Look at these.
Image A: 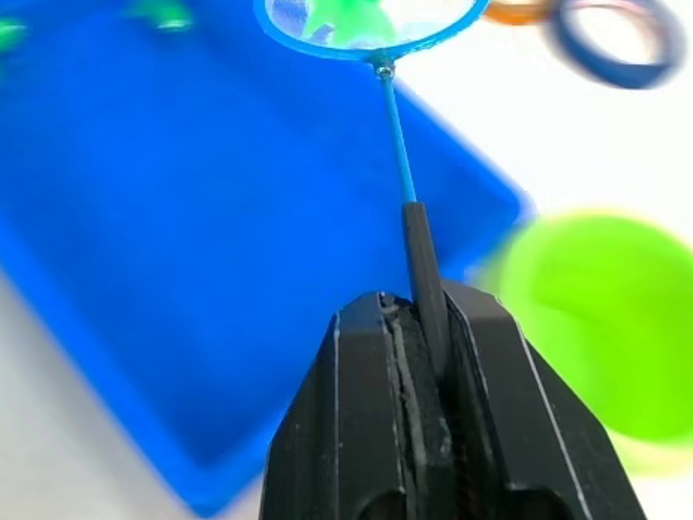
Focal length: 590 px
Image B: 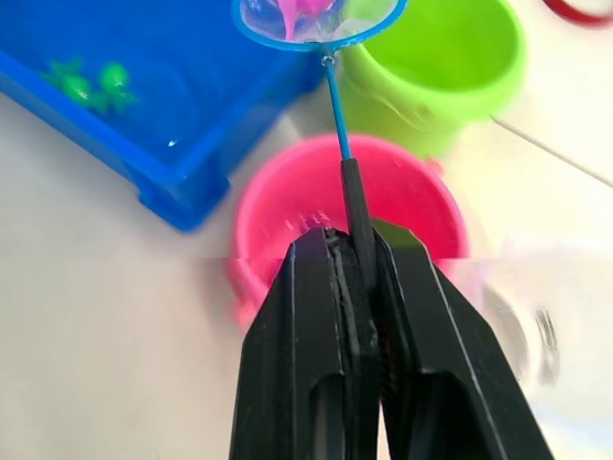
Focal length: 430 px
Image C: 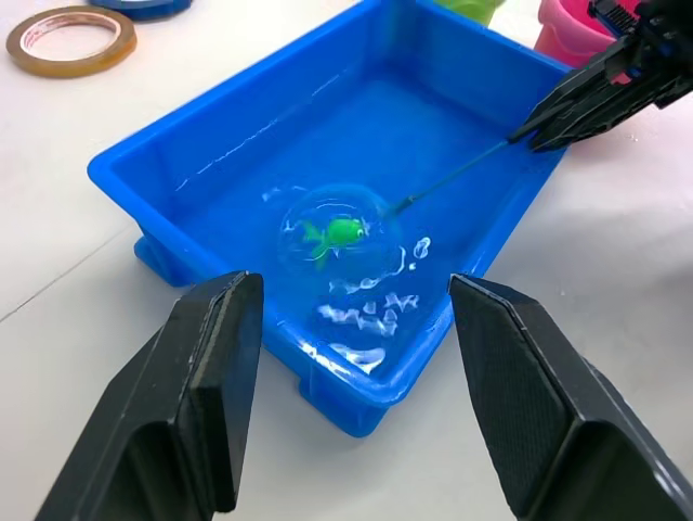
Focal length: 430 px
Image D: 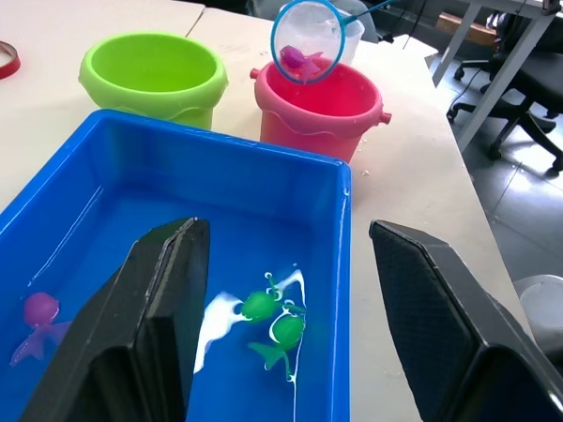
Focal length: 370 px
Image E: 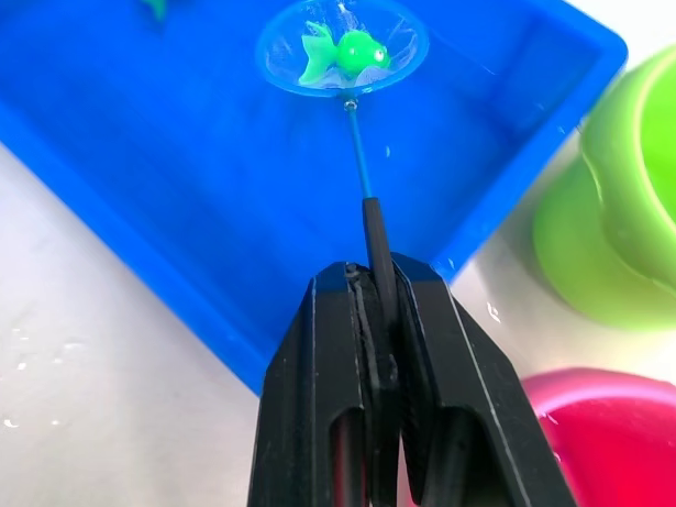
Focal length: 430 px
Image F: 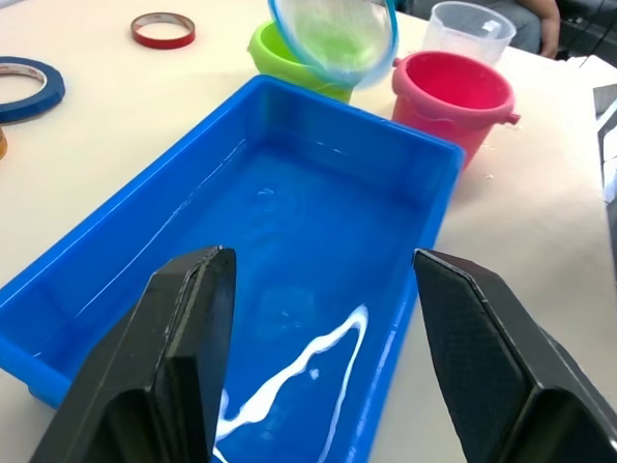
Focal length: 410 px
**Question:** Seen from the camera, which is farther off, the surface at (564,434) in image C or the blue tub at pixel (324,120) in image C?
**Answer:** The blue tub at pixel (324,120) in image C.

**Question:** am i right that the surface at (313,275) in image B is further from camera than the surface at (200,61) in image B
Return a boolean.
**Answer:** False

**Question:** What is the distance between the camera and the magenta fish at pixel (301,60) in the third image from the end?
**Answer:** About 336 millimeters.

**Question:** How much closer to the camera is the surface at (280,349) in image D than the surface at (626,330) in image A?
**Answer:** 60 millimeters.

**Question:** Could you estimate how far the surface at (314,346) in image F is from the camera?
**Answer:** About 241 millimeters.

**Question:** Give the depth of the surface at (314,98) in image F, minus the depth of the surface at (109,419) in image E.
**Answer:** 137 millimeters.

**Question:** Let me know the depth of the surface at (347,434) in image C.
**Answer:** About 198 millimeters.

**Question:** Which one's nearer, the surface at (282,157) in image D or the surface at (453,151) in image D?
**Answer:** The surface at (282,157) in image D.

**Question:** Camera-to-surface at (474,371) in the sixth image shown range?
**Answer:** About 68 millimeters.

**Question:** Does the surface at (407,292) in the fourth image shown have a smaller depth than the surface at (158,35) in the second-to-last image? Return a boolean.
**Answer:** True

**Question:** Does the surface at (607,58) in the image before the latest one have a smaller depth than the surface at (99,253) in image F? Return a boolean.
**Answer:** True

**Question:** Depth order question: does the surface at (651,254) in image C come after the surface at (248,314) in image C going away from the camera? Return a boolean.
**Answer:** True

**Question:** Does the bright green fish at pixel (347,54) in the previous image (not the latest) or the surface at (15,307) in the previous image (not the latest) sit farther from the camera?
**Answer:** The surface at (15,307) in the previous image (not the latest).

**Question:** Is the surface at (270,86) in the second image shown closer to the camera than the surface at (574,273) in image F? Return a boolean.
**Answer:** True

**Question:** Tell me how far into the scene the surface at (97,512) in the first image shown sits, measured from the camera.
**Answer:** About 216 millimeters.

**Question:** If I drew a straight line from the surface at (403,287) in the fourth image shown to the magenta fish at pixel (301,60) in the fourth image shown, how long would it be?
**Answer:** About 299 millimeters.

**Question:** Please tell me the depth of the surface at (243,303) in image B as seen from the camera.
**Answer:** About 249 millimeters.

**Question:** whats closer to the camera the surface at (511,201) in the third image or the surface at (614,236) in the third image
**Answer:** The surface at (511,201) in the third image.

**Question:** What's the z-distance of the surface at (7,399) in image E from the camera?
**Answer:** About 191 millimeters.

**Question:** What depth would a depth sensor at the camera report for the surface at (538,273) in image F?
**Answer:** About 325 millimeters.

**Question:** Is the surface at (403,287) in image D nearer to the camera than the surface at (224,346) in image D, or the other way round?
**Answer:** The surface at (403,287) in image D.

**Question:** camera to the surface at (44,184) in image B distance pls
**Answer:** About 260 millimeters.

